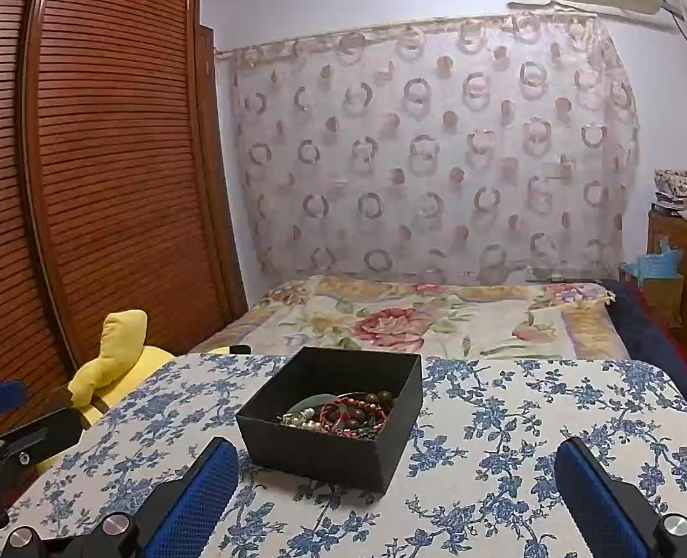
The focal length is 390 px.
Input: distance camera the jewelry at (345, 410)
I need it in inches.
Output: 13.5 inches
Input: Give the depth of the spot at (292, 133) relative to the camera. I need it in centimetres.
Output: 221.5 centimetres
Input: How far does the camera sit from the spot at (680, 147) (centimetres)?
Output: 153.6 centimetres
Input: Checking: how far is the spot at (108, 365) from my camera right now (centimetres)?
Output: 64.8 centimetres
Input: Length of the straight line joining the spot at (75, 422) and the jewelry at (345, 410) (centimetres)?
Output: 24.3 centimetres
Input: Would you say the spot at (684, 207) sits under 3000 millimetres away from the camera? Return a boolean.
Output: true
